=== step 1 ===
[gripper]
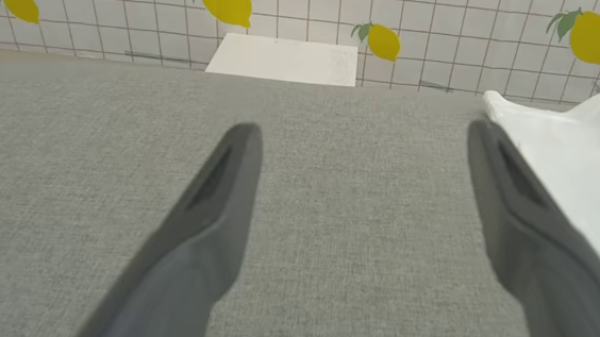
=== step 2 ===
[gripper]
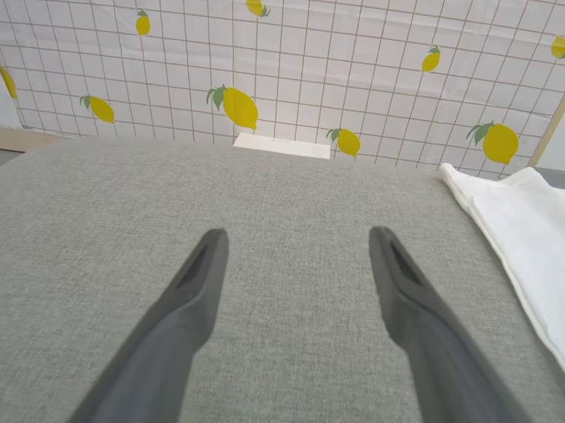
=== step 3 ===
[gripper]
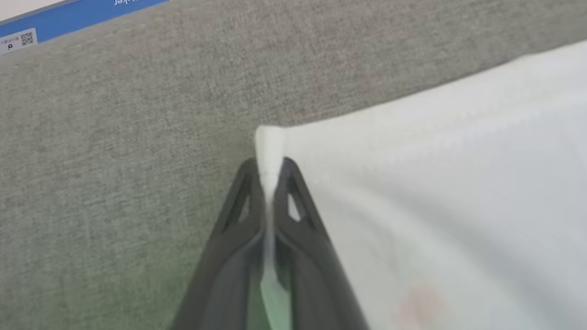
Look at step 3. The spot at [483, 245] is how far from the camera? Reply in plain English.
Roughly 10.5 centimetres.
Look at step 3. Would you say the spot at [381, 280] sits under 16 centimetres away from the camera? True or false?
True
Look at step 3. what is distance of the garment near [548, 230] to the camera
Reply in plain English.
The garment near [548, 230] sits about 10.5 centimetres away.
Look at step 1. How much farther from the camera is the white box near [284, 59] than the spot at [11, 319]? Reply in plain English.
Close to 60.0 centimetres.
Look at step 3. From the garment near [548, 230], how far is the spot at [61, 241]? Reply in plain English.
~12.7 centimetres
